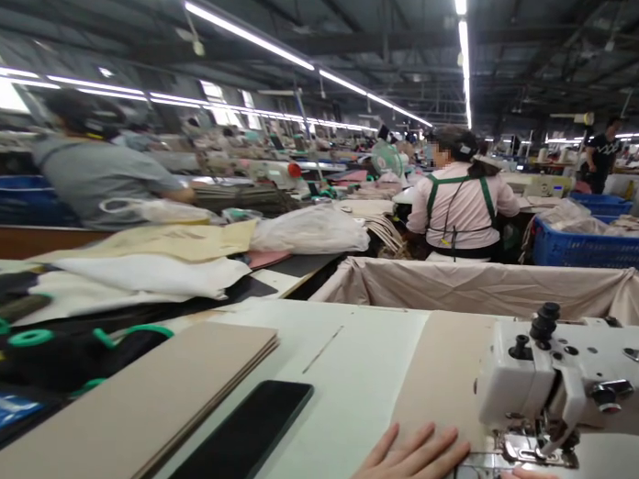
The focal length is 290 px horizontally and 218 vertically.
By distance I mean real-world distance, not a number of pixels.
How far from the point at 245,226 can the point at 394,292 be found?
537 millimetres

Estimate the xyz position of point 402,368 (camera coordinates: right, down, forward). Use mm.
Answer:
(109, 261, 416)

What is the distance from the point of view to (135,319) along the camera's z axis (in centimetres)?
78.2

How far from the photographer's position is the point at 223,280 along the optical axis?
0.808 meters

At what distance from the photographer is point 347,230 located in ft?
3.531

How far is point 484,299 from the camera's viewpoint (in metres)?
0.857

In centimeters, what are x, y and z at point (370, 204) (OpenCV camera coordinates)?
(24.7, -24.5, 159.1)

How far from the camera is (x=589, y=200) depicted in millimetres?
2104

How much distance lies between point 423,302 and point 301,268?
40.7cm

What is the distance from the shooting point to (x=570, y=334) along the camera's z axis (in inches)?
7.07

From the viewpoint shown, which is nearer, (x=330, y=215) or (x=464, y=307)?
(x=464, y=307)

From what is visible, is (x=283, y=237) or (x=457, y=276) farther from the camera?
(x=283, y=237)

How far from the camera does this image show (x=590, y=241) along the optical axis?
936 millimetres

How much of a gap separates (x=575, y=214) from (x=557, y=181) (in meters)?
0.571

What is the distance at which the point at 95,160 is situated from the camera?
185.6 cm

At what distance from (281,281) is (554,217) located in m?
1.175

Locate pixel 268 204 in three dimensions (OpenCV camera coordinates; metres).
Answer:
(-0.167, -0.168, 1.326)

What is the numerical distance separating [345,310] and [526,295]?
0.643 metres

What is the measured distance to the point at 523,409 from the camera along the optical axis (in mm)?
170

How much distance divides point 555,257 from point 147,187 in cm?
197.9
